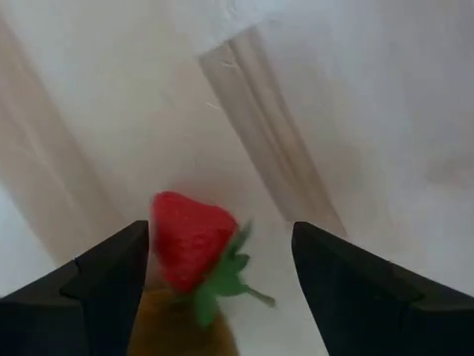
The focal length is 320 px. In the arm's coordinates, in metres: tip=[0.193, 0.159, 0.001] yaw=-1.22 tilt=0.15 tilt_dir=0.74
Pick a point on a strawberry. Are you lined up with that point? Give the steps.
Strawberry: at (200, 236)
Where the gripper would land: (222, 234)
Error right in the picture: about -0.007 m
Error up in the picture: about 0.001 m
Picture right, in the arm's axes = (cos(yaw), sin(yaw)) = (cos(-1.22), sin(-1.22)) = (0.344, -0.939)
Picture up, in the arm's axes = (-sin(yaw), cos(yaw)) = (0.939, 0.344)
Move = error right * picture right + error up * picture up = -0.007 * (0.344, -0.939) + 0.001 * (0.939, 0.344) = (-0.001, 0.007) m
Goal = tip + move = (0.193, 0.159) + (-0.001, 0.007) = (0.192, 0.166) m
Distance to move = sqrt((-0.001)^2 + 0.007^2) = 0.007 m
Lined up (within 0.02 m)? 0.007 < 0.02, so yes
